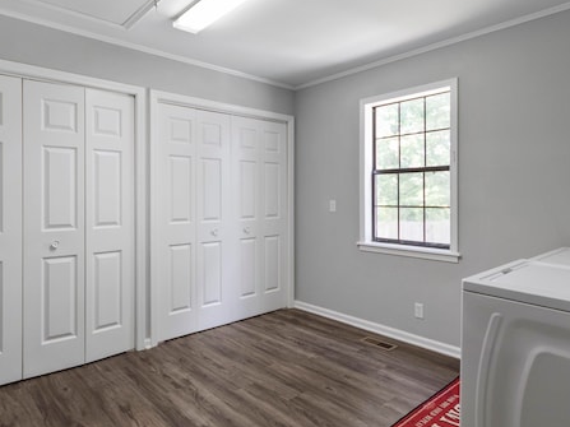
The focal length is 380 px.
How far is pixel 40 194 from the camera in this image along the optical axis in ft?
8.71

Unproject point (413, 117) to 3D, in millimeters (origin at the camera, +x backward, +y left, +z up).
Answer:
(-3425, -1134, 854)

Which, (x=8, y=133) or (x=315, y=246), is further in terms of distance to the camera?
(x=315, y=246)

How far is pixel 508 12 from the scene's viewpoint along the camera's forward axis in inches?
103

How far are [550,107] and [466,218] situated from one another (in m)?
0.94

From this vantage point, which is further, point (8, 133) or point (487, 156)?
point (487, 156)

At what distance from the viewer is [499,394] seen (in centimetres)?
152

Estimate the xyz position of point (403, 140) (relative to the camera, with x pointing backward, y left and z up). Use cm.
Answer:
(-351, -107, 67)

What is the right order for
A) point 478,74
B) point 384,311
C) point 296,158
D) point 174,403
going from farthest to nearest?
point 296,158 > point 384,311 > point 478,74 > point 174,403

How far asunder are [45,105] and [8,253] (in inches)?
41.9

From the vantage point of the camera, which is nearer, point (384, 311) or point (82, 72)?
point (82, 72)

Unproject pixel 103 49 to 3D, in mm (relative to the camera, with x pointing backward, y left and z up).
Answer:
(-2872, 1420, 1291)

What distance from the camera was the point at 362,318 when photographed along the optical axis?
3786 mm

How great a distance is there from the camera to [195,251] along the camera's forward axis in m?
3.57

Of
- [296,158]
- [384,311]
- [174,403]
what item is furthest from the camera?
[296,158]

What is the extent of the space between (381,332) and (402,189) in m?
1.31

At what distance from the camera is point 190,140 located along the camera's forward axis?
11.4 feet

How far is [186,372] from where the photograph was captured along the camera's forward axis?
2.82m

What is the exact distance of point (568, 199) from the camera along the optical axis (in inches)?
102

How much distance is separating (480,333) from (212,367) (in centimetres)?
200

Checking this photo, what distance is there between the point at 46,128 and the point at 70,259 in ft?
3.22

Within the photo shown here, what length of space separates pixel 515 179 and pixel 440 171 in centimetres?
57

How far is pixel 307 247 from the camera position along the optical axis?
4310 millimetres
